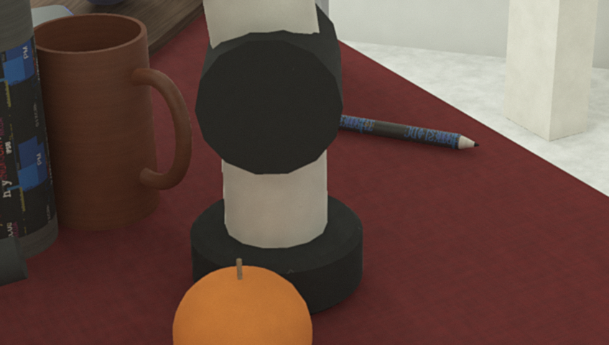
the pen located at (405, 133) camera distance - 841 millimetres.
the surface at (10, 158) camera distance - 680 millimetres.
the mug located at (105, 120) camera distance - 709 millimetres.
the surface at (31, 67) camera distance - 678 millimetres.
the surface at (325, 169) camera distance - 653 millimetres.
